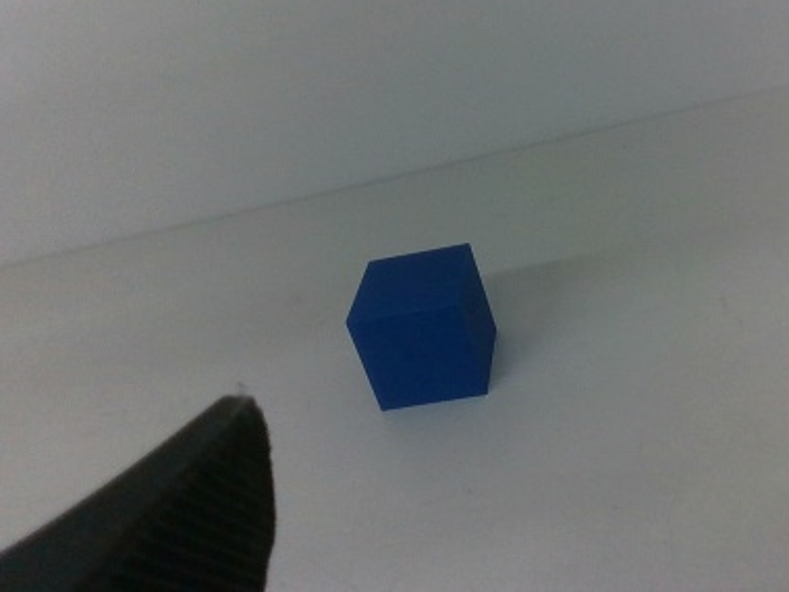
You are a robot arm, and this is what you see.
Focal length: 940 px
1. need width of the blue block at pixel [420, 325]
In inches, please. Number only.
2.5
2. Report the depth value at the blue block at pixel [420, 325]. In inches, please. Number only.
15.7
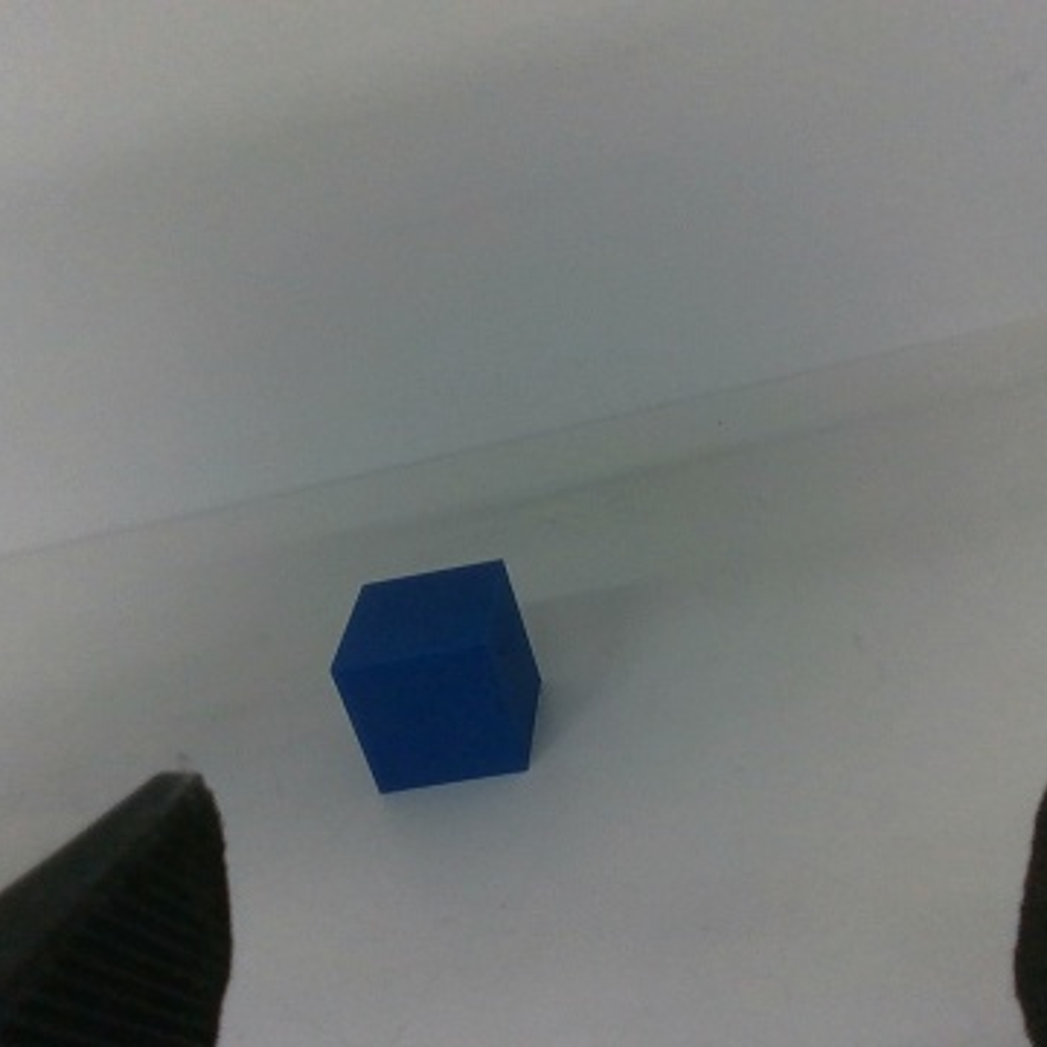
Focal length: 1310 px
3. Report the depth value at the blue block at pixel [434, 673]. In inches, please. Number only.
15.7
